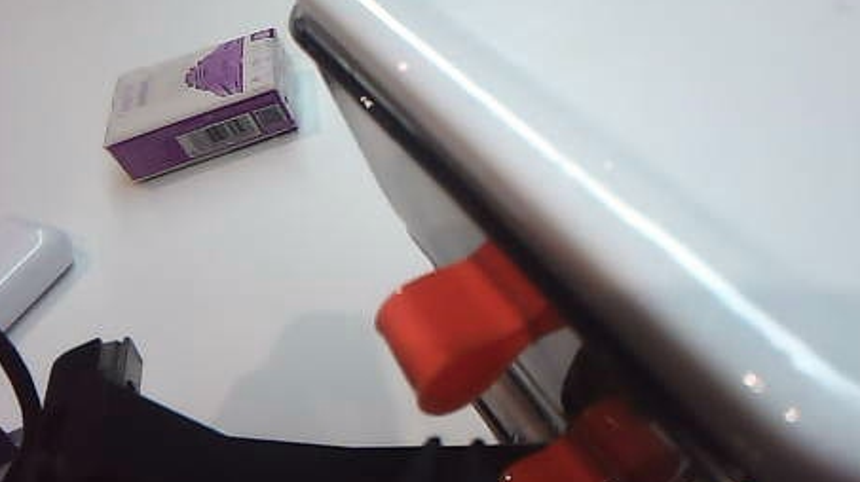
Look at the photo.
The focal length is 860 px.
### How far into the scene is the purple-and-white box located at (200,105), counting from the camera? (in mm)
Roughly 364 mm.

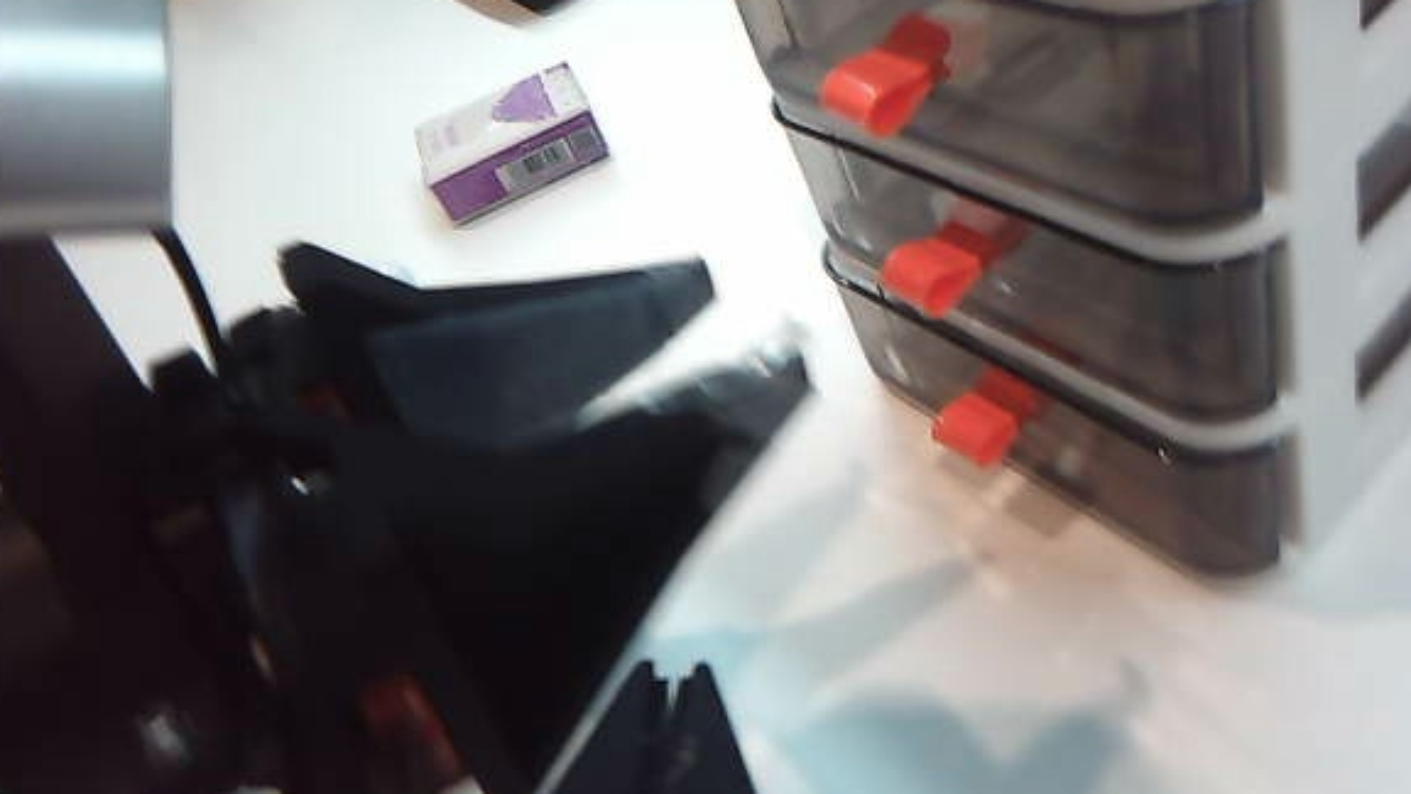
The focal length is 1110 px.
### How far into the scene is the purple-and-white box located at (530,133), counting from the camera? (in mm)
Roughly 465 mm.

